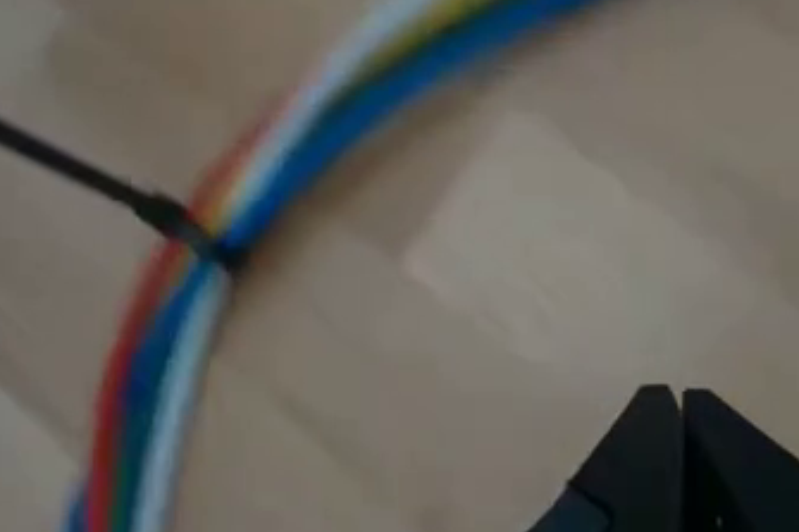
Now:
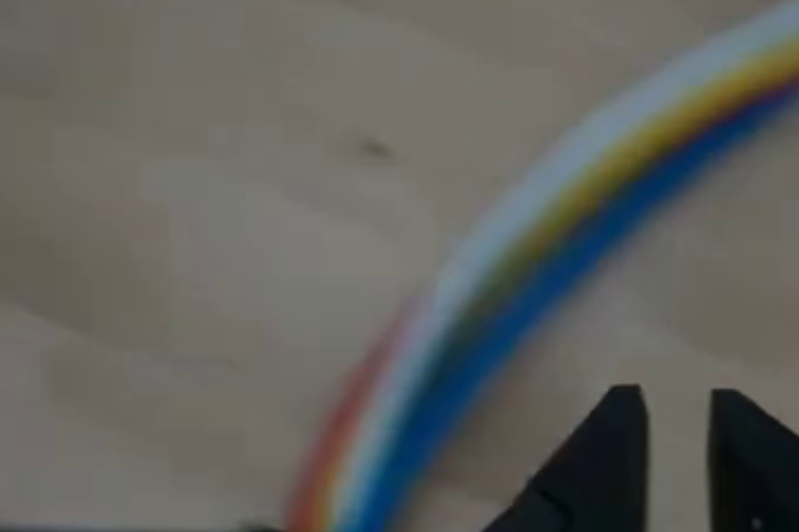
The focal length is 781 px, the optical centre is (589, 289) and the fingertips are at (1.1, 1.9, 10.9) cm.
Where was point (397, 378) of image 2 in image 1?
[306, 103]
